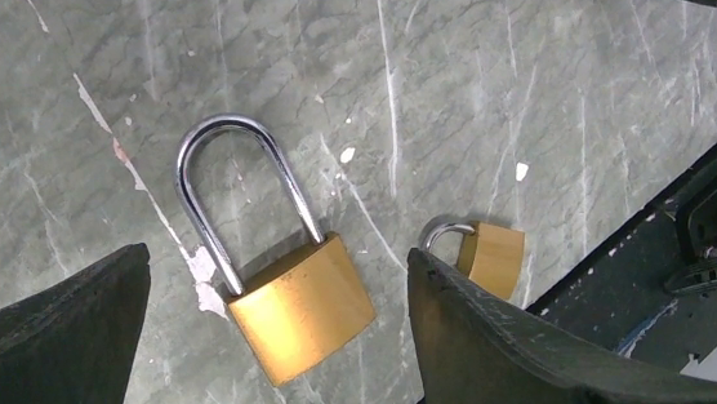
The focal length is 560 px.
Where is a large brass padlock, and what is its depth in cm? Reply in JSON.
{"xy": [301, 307], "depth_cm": 23.5}
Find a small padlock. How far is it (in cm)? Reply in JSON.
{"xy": [491, 257], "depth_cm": 28.0}
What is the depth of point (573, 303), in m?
0.326
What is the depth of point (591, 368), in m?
0.071
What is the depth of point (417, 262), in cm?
13.7
